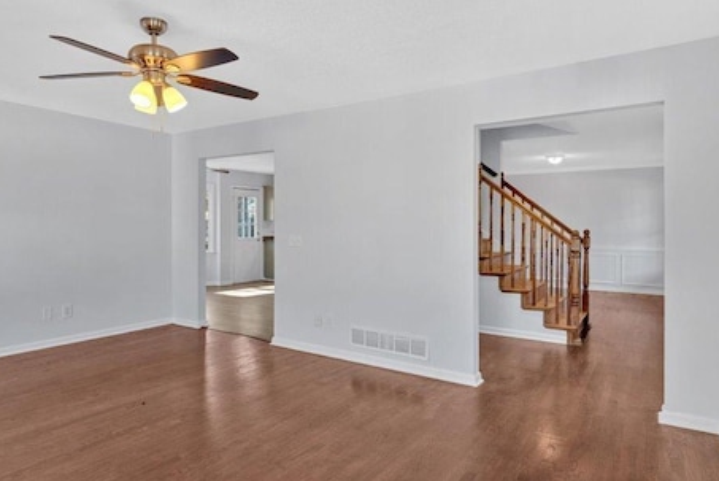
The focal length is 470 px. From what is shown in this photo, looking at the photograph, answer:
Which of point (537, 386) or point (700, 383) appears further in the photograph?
point (537, 386)

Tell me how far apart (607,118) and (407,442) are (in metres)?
4.40

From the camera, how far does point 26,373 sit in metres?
3.97

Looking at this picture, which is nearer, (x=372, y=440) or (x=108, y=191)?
(x=372, y=440)

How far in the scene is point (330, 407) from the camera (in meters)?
3.43

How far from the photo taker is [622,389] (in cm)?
393

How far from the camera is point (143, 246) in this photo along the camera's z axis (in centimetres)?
580

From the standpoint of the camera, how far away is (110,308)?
5415mm

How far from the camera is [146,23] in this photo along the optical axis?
2618 mm

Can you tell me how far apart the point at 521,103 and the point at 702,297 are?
180 cm

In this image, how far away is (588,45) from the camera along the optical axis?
3222 millimetres

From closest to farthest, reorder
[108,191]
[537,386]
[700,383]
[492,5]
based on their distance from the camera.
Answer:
1. [492,5]
2. [700,383]
3. [537,386]
4. [108,191]

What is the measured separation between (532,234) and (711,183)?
7.30 feet

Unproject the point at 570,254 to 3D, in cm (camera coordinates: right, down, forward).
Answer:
(235, 16, 545)

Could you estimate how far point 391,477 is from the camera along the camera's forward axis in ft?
8.15

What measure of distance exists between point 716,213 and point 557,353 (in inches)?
91.8

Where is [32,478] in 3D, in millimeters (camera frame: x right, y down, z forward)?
(-1714, 1245, 2335)

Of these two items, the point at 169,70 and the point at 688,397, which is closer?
the point at 169,70

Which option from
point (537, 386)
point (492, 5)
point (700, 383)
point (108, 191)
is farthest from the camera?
point (108, 191)

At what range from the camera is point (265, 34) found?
293 cm

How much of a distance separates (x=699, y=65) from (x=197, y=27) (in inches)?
125

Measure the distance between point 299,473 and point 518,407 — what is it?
5.91ft

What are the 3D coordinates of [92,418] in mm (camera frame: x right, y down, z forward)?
(-1843, 1225, 3104)
